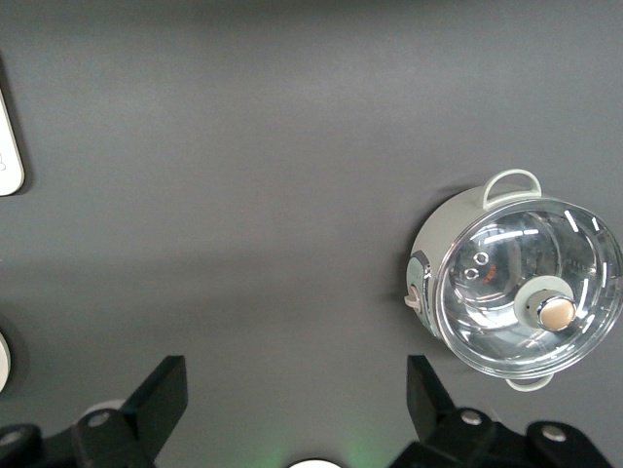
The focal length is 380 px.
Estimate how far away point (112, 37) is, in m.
0.52
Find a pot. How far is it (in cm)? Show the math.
Location: (513, 270)
Edge pixels: (427, 220), (602, 337)
Apparent size = sqrt((602 - 427)**2 + (337 - 220)**2) = 211 px
Real size ~ 27.6 cm
Depth = focal length * real size / apparent size = 380 * 27.6 / 211 = 49.7 cm
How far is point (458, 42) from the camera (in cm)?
52.1
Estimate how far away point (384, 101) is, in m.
0.54
